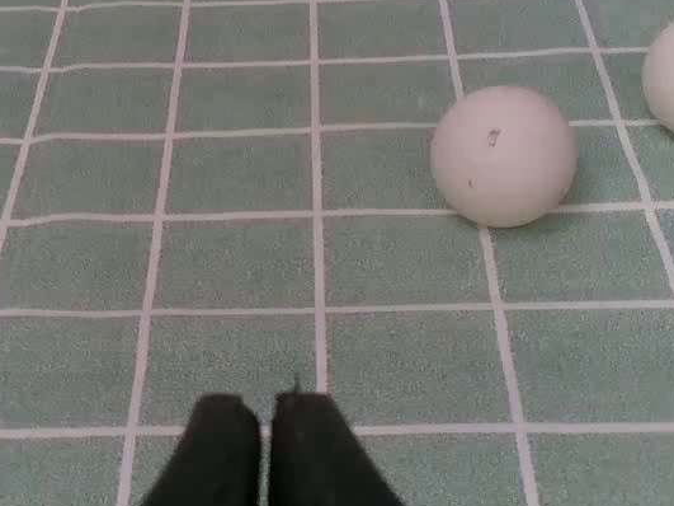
### Tell me the distance from the camera to pixel (180, 263).
about 31.0 centimeters

### depth of pixel (326, 135)
about 35.1 centimeters

### how far away is pixel (317, 273) from the camera in this shot
about 30.8 centimeters

### Say the depth of pixel (69, 327).
about 29.3 centimeters

### How far does pixel (545, 459) sit from pixel (180, 263)?
about 10.9 centimeters

